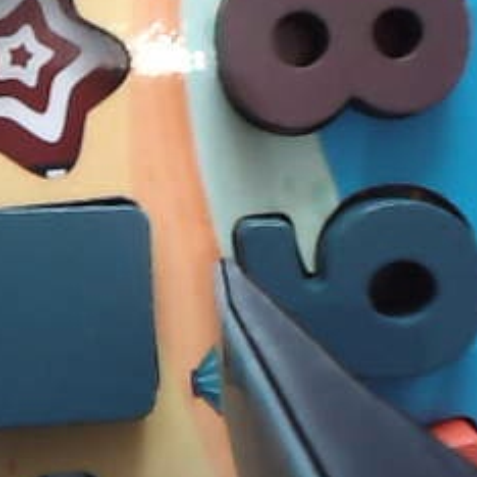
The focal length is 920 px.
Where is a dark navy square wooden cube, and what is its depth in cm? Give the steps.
Pixel: (45, 286)
Edge pixels: (37, 206), (50, 424)
Size in pixels = √((50 − 37)² + (424 − 206)²) = 218 px
Real size ≈ 3.1 cm
Depth = focal length × real size ÷ size in pixels = 920 × 3.1 ÷ 218 = 13.1 cm
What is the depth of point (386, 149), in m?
0.150
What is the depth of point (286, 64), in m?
0.143
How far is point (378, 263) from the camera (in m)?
0.143
